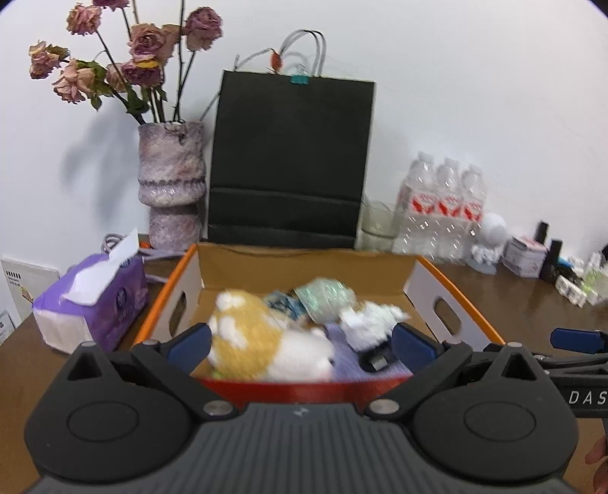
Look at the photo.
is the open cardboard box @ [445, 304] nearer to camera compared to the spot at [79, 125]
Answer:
yes
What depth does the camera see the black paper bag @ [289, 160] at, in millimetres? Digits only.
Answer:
433
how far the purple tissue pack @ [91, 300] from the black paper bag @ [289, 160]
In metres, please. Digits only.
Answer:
0.344
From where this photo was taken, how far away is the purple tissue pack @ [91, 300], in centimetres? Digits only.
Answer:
20.3
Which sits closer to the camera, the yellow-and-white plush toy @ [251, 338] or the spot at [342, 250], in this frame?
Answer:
yellow-and-white plush toy @ [251, 338]
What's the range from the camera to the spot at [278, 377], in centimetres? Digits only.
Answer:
20.8
